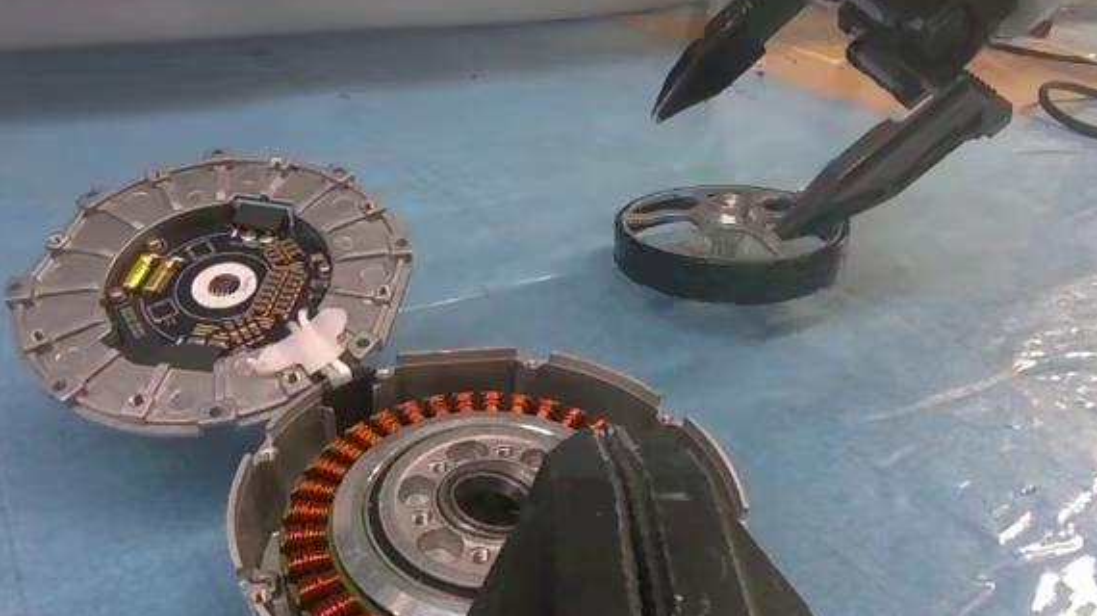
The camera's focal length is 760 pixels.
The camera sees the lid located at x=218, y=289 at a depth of 191 millimetres.
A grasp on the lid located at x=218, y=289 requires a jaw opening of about 94 millimetres.
